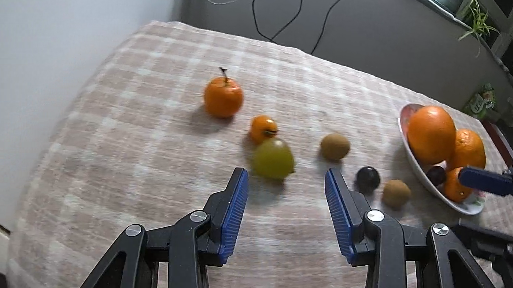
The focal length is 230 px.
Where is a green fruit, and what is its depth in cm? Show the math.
Position in the image: (273, 162)
Endpoints: (273, 137), (273, 178)
Size in pixels = 178 - 137 = 41 px
Physical size: about 3.1 cm
Depth = focal length * physical size / size in pixels = 230 * 3.1 / 41 = 17.4 cm
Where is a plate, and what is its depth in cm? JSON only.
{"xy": [471, 206], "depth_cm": 18.1}
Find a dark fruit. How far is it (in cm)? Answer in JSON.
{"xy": [367, 176], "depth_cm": 18.7}
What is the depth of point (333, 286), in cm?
11.9
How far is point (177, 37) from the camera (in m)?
0.27
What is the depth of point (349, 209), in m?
0.08
